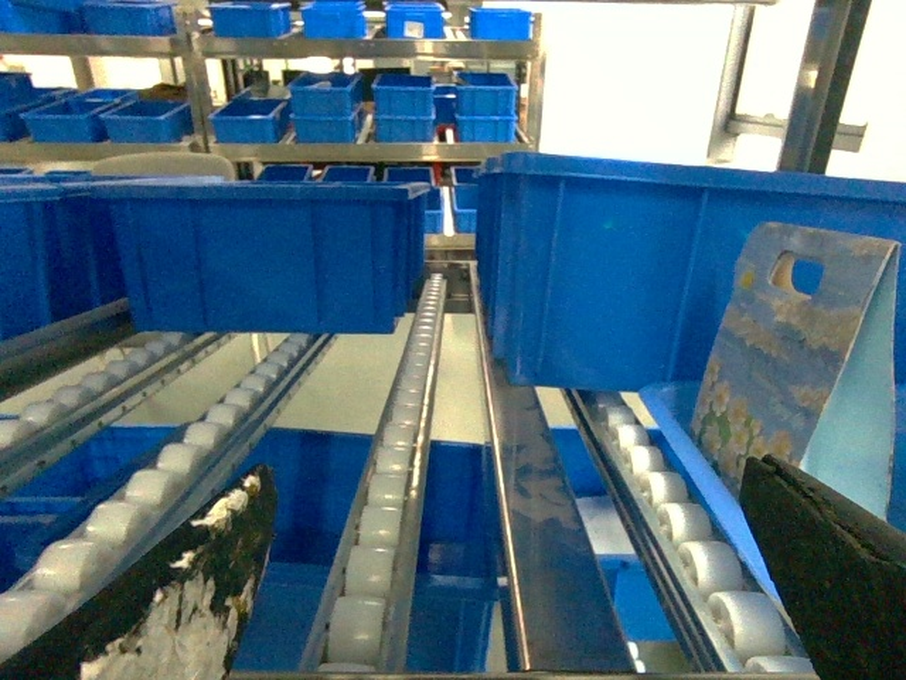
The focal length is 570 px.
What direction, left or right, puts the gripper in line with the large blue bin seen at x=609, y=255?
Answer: right
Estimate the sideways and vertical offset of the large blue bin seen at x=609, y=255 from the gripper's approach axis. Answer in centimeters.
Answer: 9.3 cm to the right, 7.5 cm down
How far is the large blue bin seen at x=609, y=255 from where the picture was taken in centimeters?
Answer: roughly 40.1 cm
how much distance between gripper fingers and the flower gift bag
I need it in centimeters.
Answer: roughly 22.2 cm
